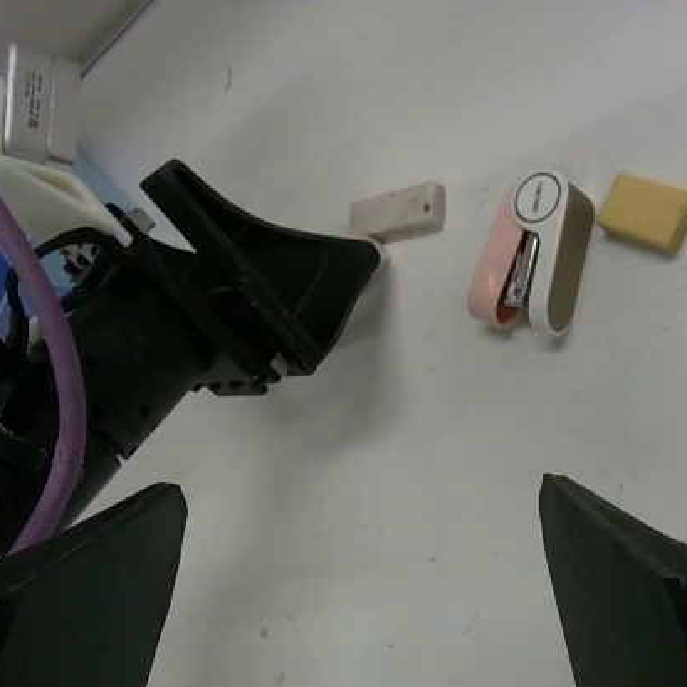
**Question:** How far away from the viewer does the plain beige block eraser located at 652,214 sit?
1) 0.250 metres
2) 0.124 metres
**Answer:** 1

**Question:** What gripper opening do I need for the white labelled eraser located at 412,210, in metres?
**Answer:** 0.023 metres

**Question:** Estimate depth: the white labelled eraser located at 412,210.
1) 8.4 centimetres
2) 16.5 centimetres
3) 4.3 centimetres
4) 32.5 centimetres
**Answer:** 4

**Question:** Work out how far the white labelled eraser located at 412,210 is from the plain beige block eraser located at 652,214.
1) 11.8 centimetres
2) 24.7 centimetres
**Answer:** 1

